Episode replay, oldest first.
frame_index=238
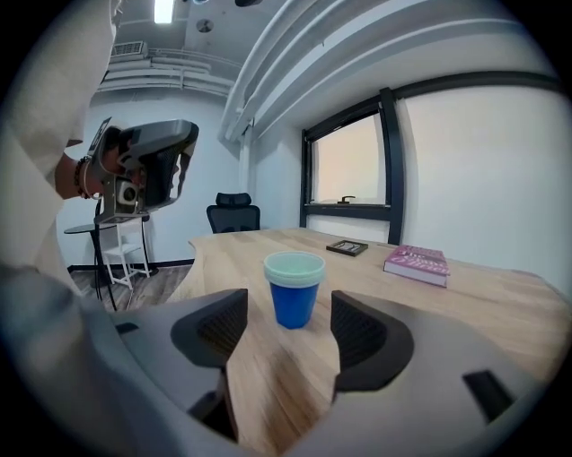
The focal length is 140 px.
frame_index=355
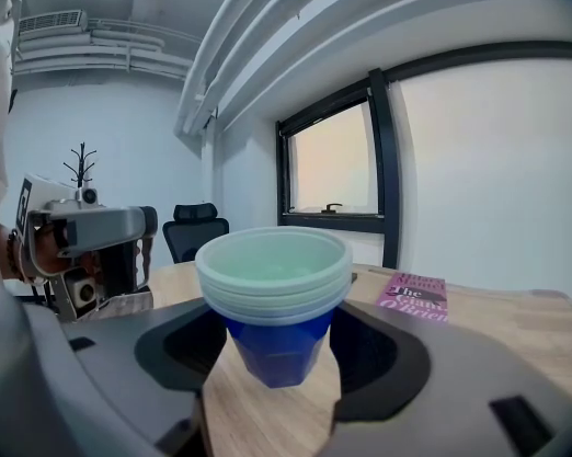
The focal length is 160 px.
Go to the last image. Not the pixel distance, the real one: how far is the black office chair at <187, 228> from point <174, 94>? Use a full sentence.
Taking depth into account, the black office chair at <187, 228> and point <174, 94> are 2.117 m apart.
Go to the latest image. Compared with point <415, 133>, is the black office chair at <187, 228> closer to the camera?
No.
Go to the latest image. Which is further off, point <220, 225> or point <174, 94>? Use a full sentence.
Of point <220, 225> and point <174, 94>, the more remote from the camera is point <174, 94>.
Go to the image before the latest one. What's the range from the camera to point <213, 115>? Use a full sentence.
The distance between the lens and point <213, 115> is 1.703 m.
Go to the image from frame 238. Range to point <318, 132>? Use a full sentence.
The picture puts point <318, 132> at a depth of 1.176 m.
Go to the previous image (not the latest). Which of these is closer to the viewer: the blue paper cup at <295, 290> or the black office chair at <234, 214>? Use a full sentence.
Between the black office chair at <234, 214> and the blue paper cup at <295, 290>, the nearer to the camera turns out to be the blue paper cup.
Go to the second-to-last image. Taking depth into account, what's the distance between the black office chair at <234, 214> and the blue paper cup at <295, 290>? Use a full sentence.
The direct distance between the black office chair at <234, 214> and the blue paper cup at <295, 290> works out to 1.250 m.
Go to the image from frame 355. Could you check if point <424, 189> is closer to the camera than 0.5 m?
No.
